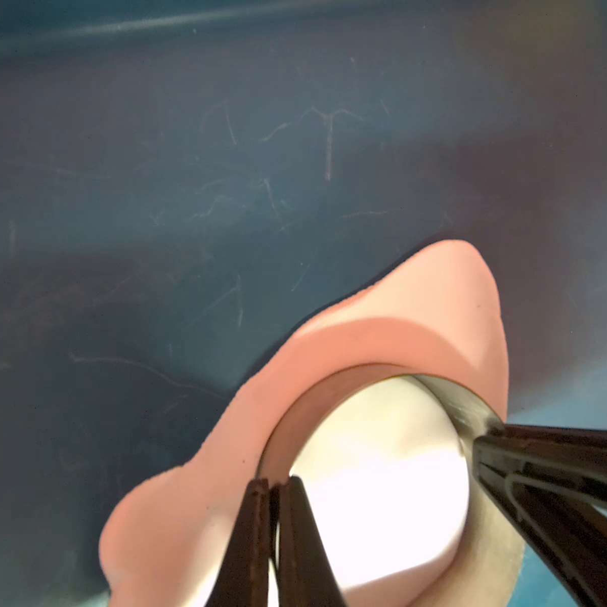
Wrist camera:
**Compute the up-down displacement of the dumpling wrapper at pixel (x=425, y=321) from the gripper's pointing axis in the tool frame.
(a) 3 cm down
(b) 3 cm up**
b

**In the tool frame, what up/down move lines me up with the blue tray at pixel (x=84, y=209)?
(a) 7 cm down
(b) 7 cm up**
b

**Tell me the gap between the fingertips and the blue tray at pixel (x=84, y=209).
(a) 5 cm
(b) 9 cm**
b

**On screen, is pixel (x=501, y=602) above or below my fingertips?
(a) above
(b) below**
b

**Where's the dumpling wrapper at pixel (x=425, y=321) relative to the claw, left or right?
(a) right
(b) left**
a

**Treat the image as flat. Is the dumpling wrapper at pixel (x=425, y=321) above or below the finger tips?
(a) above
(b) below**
a

